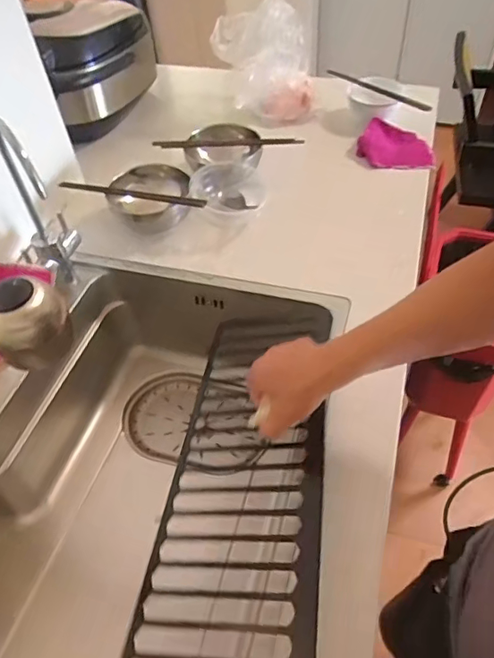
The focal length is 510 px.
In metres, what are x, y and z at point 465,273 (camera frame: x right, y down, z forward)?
(0.194, -0.049, 0.439)

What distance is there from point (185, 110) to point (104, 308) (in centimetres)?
51.7

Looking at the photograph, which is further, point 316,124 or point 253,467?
point 316,124

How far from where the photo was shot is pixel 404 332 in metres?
0.46

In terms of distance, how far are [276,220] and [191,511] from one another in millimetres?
562

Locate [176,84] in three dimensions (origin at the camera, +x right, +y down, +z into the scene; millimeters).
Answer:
(-164, -572, 1177)

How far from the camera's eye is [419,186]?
86.6 cm

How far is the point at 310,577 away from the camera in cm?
45.4

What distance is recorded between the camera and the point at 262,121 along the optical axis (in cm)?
103.6

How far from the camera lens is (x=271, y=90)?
0.97 meters

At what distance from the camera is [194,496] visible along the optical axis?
0.55m

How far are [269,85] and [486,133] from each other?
2.743 ft

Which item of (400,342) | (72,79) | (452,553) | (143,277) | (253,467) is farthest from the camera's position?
(72,79)

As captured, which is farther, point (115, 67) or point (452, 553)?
point (115, 67)

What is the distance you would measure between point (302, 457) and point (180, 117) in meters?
0.84

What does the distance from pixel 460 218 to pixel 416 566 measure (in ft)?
3.81

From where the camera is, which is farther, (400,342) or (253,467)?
(253,467)

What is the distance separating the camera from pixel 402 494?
1345 millimetres

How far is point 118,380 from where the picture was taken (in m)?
0.87

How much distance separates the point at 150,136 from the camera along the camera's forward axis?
108.4 cm

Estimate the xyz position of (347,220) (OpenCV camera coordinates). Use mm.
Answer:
(186, -200, 922)

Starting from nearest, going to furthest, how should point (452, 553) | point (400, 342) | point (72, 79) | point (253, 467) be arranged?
point (400, 342)
point (253, 467)
point (452, 553)
point (72, 79)

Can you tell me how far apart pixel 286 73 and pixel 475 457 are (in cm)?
106.2
